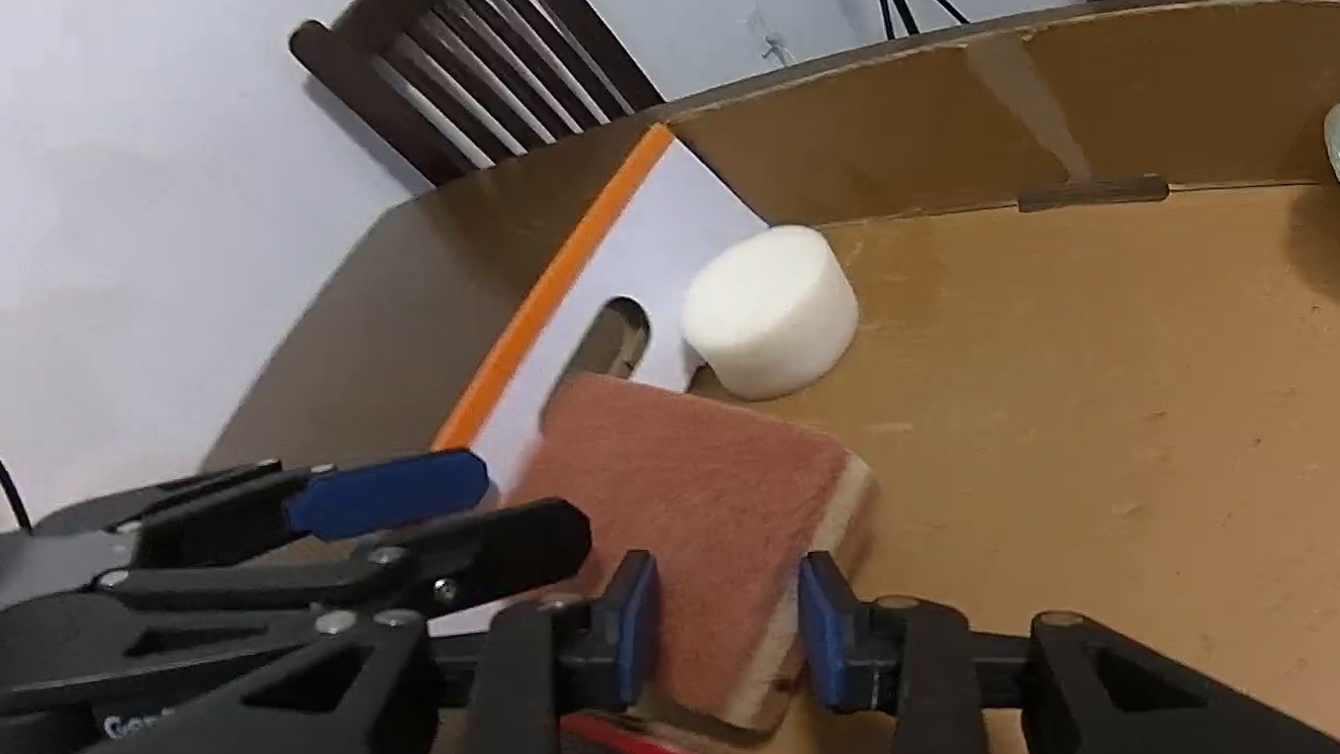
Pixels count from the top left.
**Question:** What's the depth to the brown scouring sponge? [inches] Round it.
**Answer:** 7

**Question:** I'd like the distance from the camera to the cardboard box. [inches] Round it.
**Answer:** 7

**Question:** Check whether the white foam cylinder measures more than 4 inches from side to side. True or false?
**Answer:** False.

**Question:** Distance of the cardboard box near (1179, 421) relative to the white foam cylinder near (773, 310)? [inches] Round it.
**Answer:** 5

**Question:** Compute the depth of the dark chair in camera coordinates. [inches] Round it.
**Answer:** 32

